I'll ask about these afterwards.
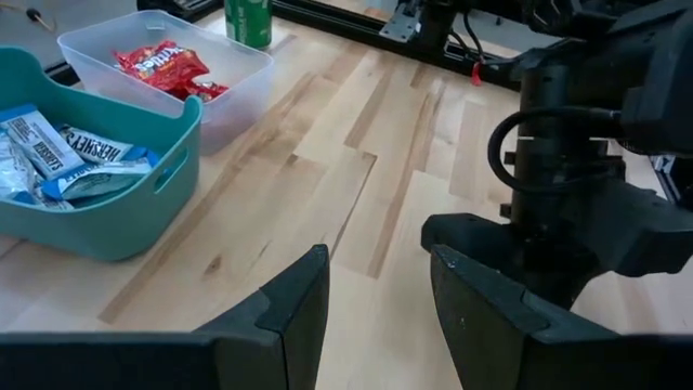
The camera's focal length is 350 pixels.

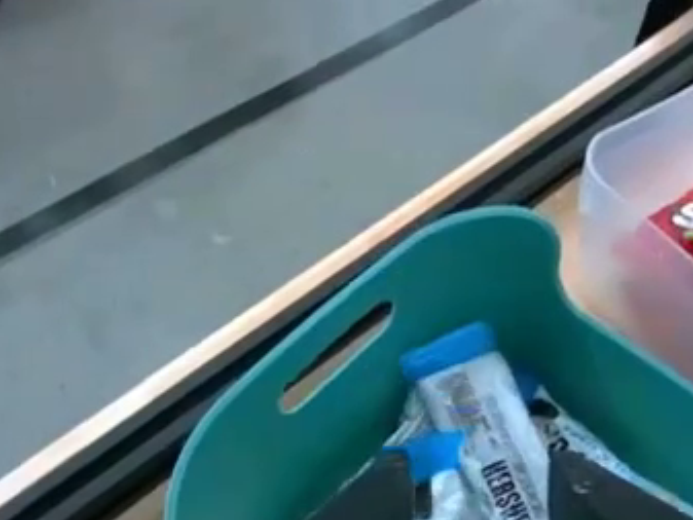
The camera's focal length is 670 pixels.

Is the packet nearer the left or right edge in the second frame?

right

